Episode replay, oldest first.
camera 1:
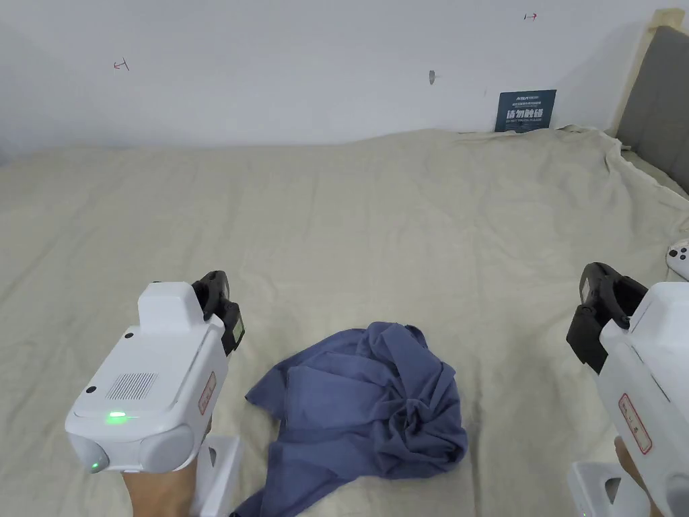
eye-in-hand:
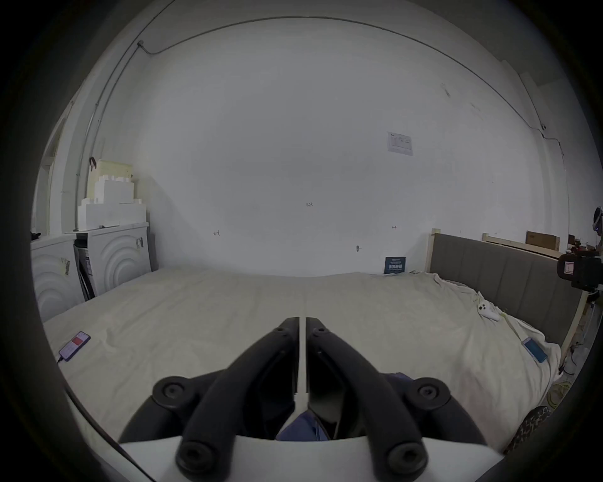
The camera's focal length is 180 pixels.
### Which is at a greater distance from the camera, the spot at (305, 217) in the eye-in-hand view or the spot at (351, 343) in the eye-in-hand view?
The spot at (305, 217) in the eye-in-hand view

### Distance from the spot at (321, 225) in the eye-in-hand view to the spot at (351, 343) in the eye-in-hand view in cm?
79.7 centimeters

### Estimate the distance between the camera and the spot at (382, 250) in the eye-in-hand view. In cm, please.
119.0 centimeters

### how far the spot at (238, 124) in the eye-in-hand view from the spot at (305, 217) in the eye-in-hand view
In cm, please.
83.6 centimeters

